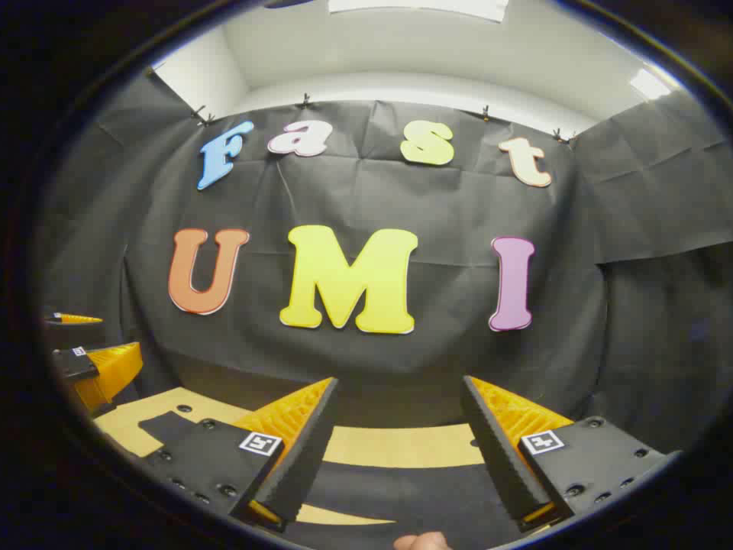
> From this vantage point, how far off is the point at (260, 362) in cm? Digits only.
60.4
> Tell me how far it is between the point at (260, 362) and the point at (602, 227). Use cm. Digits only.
130.5
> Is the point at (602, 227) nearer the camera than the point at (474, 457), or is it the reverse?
point at (474, 457)
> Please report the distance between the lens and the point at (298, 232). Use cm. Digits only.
66.4
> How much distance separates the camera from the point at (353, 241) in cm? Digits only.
66.5
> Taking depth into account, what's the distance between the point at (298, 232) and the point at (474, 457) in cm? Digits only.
82.3
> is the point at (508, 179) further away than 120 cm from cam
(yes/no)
No.
